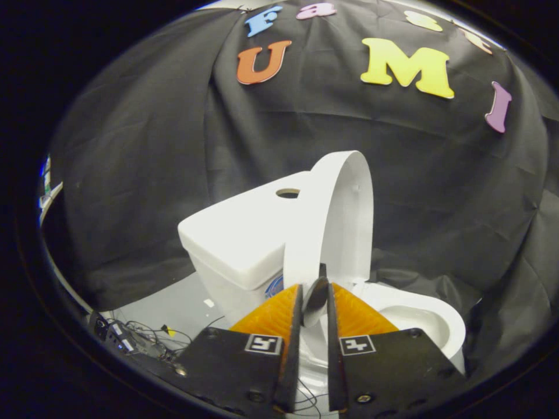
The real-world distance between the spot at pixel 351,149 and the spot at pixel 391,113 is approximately 27 cm.
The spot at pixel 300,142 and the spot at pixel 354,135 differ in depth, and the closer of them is the spot at pixel 354,135.
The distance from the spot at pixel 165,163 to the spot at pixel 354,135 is 97 cm.
